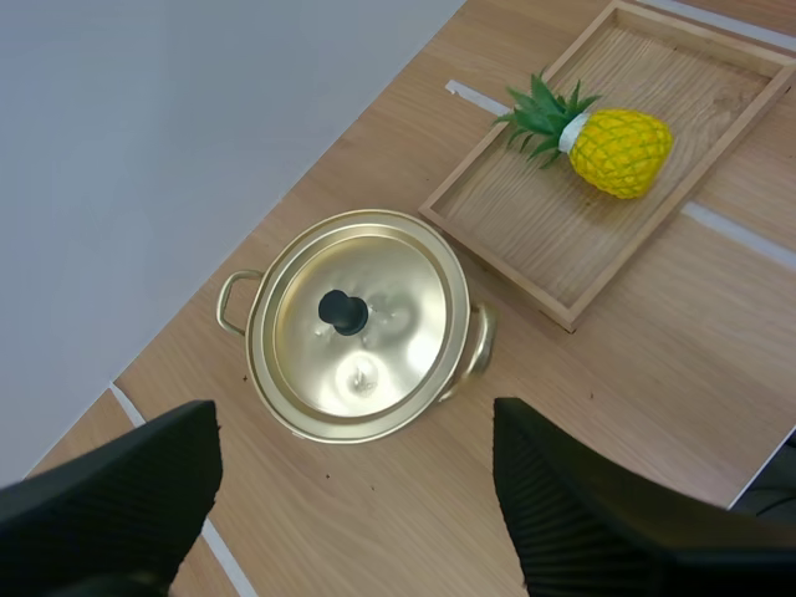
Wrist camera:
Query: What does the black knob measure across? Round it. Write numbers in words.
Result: two centimetres
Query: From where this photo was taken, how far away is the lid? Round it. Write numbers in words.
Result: thirty-three centimetres
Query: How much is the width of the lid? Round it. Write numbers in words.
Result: seventeen centimetres
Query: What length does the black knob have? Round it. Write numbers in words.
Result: three centimetres
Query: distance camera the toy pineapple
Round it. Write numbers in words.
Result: thirty-three centimetres
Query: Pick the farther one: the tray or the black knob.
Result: the tray
